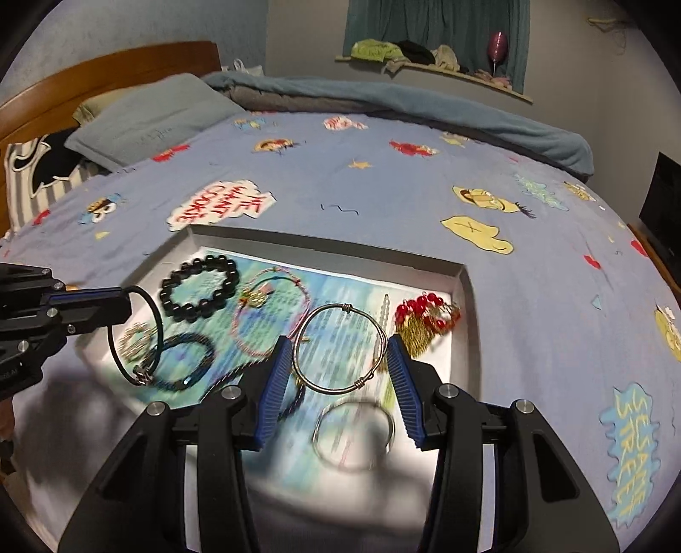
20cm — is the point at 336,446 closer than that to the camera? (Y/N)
Y.
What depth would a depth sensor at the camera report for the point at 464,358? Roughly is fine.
Roughly 15cm.
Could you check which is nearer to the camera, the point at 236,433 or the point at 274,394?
The point at 236,433.
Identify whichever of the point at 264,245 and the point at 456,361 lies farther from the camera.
The point at 264,245.
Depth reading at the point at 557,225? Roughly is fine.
Roughly 34cm.
